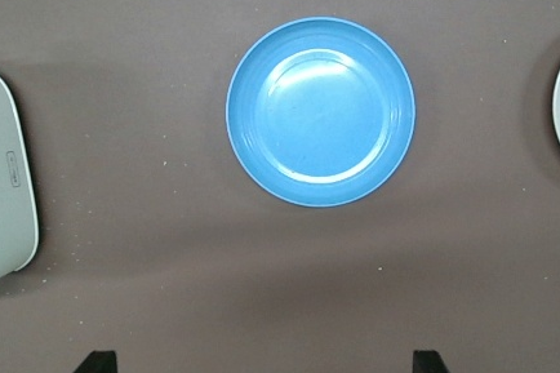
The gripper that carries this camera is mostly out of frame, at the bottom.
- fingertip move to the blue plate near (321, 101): Right 3.5 cm, up 10.5 cm, forward 38.8 cm.
